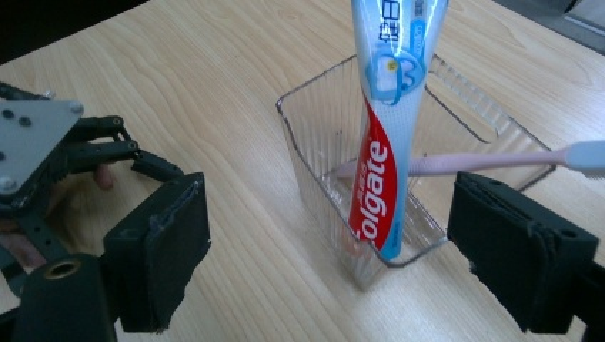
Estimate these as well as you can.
Depth-wise, of point (568, 71) and point (585, 181), the nearer is point (585, 181).
Depth-wise, of point (36, 218) and point (96, 193), the nearer is point (36, 218).
Looking through the camera, point (306, 218) is about 25.1 centimeters away.
